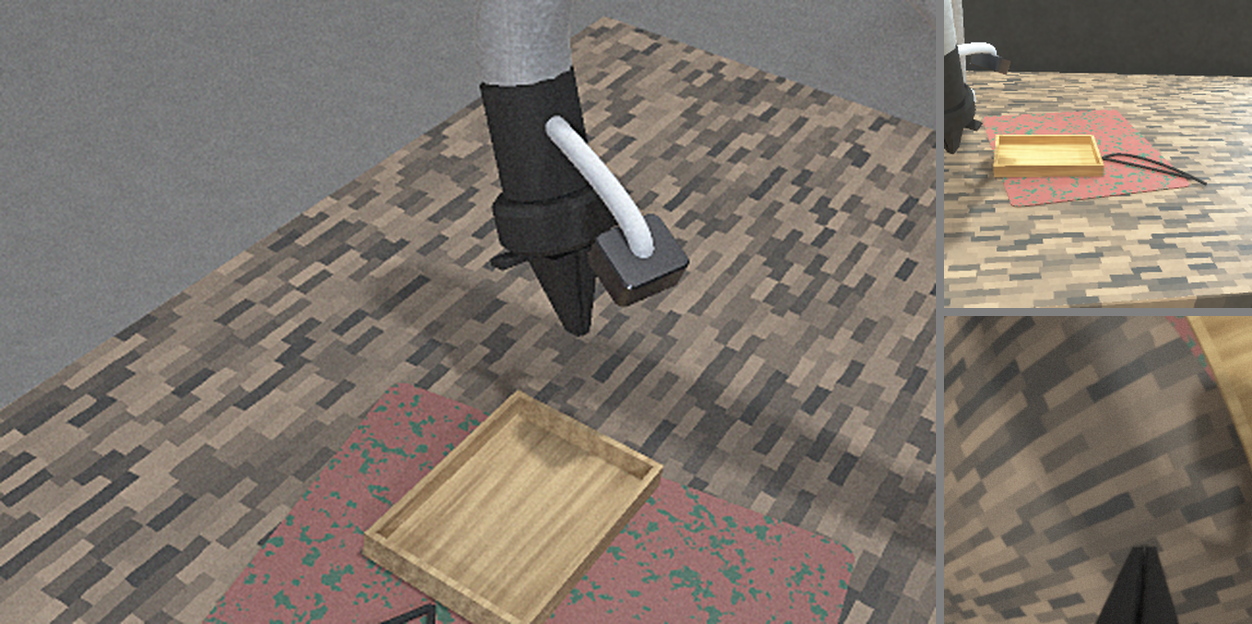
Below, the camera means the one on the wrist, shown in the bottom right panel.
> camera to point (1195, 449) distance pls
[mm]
139mm
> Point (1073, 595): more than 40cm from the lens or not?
no
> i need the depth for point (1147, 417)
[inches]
5.7in
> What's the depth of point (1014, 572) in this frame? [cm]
21.1cm
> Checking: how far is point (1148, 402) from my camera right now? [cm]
14.2cm
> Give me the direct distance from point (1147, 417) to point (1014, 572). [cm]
15.7cm
